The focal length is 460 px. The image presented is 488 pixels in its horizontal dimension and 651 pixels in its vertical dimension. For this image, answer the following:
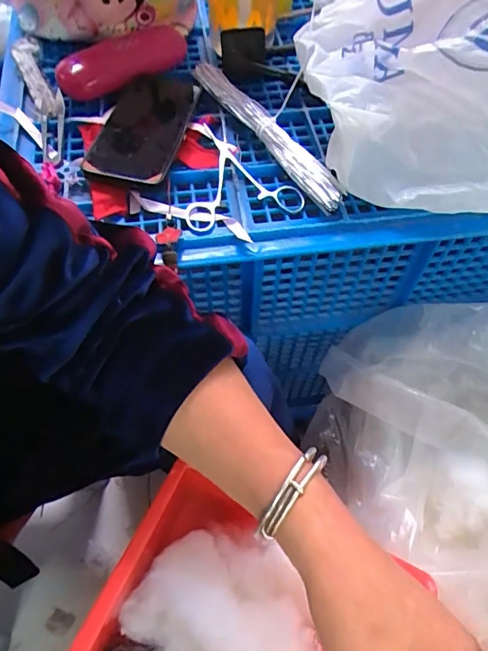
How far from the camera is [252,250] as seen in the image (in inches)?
16.46

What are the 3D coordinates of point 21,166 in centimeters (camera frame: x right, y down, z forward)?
(-13.0, -9.3, 27.1)

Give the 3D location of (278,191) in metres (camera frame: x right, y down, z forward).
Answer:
(0.033, -0.129, 0.446)

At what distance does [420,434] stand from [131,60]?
0.508 meters

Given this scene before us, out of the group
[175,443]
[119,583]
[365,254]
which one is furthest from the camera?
[365,254]

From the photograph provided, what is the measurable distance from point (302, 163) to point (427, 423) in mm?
294

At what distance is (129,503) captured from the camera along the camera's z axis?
0.771 m

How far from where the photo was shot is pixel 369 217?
1.403 feet

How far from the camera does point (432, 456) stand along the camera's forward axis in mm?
498

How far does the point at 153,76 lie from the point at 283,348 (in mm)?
348

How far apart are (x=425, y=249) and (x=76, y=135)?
0.372m

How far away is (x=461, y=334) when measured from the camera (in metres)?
0.452

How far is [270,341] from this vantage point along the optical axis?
56.8cm

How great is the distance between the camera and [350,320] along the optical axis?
1.832 feet

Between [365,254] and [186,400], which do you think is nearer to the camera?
[186,400]

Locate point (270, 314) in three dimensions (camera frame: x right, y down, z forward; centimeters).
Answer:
(3.0, -1.2, 51.9)

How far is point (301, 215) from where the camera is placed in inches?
17.28

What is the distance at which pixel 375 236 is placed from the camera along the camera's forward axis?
16.78 inches

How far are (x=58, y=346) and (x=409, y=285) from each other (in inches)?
14.88

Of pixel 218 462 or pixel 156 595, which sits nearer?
pixel 218 462

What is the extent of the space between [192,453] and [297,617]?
0.525 ft

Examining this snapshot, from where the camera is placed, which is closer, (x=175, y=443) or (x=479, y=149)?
(x=175, y=443)

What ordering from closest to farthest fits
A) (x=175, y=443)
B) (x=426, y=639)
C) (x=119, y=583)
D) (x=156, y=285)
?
(x=426, y=639)
(x=175, y=443)
(x=156, y=285)
(x=119, y=583)
